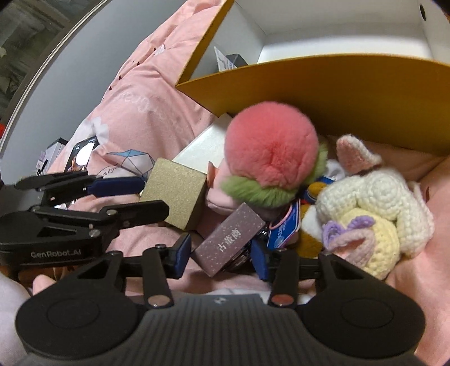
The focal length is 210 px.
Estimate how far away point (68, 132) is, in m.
1.088
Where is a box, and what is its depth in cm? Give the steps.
Position in the image: (180, 186)
Endpoints: (146, 183), (204, 206)
Apparent size = √((204 − 146)² + (206 − 183)²) = 62 px
Actual size ≈ 6.6 cm
Depth = focal length × actual size / apparent size = 210 × 6.6 / 62 = 22.4 cm
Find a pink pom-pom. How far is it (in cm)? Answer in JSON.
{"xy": [270, 140], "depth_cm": 15.1}
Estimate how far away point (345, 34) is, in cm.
20.8
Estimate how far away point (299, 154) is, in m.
0.149
